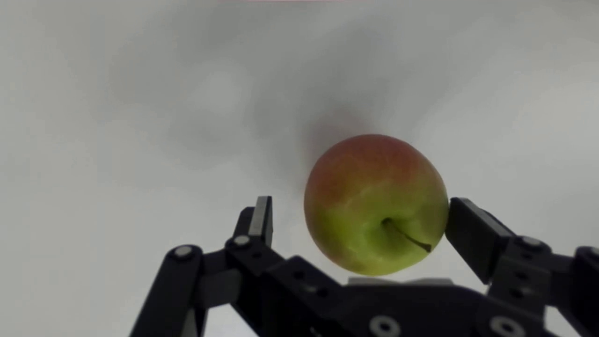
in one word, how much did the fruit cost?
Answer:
unknown
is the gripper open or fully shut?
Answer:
it's open, with its fingers spread apart.
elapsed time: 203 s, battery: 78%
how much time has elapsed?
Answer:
203 seconds have elapsed.
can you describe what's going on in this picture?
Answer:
a red and green apple sits on a plain, pale surface, seen from above. black gripper fingers reach in from the bottom of the view, one on each side of the apple.
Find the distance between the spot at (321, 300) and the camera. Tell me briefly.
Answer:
The camera is 3.2 inches from the spot at (321, 300).
